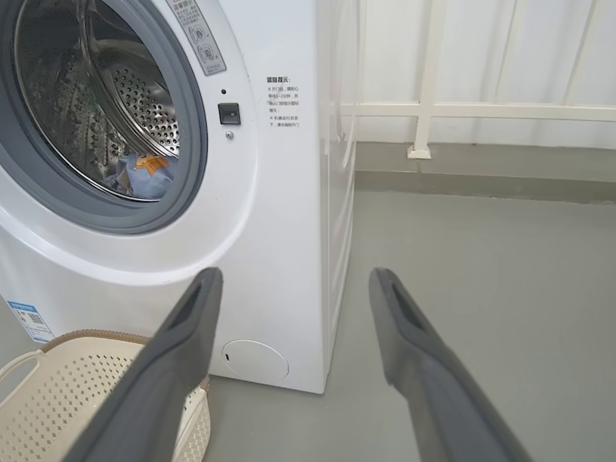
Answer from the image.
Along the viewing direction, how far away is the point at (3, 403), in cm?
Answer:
46.0
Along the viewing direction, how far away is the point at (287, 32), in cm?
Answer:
29.0
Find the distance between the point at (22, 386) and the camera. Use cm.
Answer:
48.5
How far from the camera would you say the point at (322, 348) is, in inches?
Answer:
19.7
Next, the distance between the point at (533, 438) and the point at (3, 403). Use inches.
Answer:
28.1
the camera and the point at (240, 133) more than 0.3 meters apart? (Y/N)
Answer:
Y
